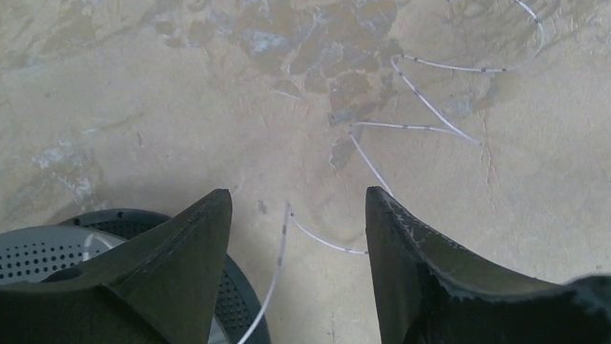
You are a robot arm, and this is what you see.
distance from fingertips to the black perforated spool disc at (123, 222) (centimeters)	17.1
